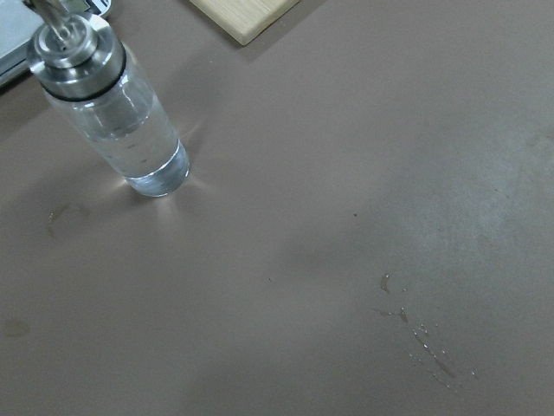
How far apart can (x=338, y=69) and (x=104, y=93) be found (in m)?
0.247

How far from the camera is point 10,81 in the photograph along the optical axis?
415 mm

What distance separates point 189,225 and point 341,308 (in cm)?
15.3

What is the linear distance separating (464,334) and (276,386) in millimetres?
158

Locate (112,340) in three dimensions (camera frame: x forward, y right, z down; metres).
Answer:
(0.335, -0.139, 0.112)

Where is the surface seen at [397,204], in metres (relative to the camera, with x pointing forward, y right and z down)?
(0.362, 0.108, -0.002)

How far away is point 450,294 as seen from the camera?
33.6 centimetres

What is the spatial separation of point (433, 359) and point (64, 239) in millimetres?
334

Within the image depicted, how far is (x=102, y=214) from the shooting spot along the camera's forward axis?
0.369 m

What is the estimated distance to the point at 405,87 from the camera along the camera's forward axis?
0.398 metres

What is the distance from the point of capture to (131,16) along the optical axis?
436 mm

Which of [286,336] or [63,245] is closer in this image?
[286,336]

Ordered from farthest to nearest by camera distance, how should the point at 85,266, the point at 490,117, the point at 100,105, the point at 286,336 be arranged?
the point at 490,117 > the point at 85,266 > the point at 286,336 > the point at 100,105

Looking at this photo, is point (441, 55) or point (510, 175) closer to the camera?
point (510, 175)

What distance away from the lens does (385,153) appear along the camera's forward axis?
37.7cm

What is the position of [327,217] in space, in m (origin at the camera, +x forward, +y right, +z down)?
(0.360, 0.045, 0.009)

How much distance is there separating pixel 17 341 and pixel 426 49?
468mm

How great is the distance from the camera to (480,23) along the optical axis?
1.369ft

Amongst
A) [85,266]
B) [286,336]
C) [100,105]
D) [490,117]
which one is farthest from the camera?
[490,117]

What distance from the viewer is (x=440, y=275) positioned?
34.1 centimetres

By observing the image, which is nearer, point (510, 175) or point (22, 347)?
point (22, 347)

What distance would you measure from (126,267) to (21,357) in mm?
111

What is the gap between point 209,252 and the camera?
1.163 feet
